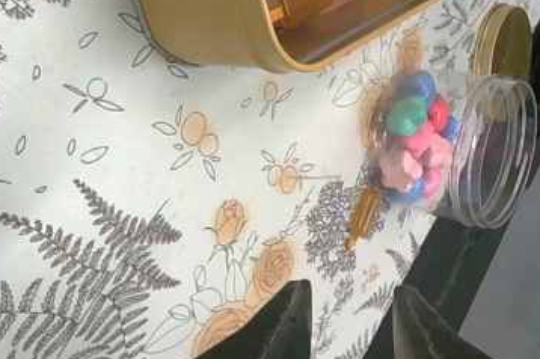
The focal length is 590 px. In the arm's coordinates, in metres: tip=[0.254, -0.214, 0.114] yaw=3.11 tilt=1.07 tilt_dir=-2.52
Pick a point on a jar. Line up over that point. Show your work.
Jar: pixel (453, 133)
Going straight down, the gripper lands at: (116, 226)
Error right in the image ≈ 0.161 m
Error up in the image ≈ 0.015 m
Image right, in the arm's axes = (cos(yaw), sin(yaw)) = (cos(3.11), sin(3.11)) = (-1.000, 0.032)
Image up, in the arm's axes = (-sin(yaw), cos(yaw)) = (-0.032, -1.000)
Move = error right × image right + error up × image up = 0.161 × (-1.000, 0.032) + 0.015 × (-0.032, -1.000) = (-0.161, -0.010) m
Goal = tip + move = (0.254, -0.214) + (-0.161, -0.010) = (0.093, -0.224) m
Distance to move = √((-0.161)² + (-0.010)²) = 0.161 m
Already lined up (within 0.02 m)? 0.161 ≥ 0.02, so no
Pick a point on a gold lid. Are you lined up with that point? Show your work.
Gold lid: pixel (504, 46)
Going straight down, the gripper lands at: (116, 226)
Error right in the image ≈ 0.303 m
Error up in the image ≈ 0.056 m
Image right, in the arm's axes = (cos(yaw), sin(yaw)) = (cos(3.11), sin(3.11)) = (-1.000, 0.032)
Image up, in the arm's axes = (-sin(yaw), cos(yaw)) = (-0.032, -1.000)
Move = error right × image right + error up × image up = 0.303 × (-1.000, 0.032) + 0.056 × (-0.032, -1.000) = (-0.305, -0.046) m
Goal = tip + move = (0.254, -0.214) + (-0.305, -0.046) = (-0.051, -0.260) m
Distance to move = √((-0.305)² + (-0.046)²) = 0.308 m
Lined up (within 0.02 m)? 0.308 ≥ 0.02, so no
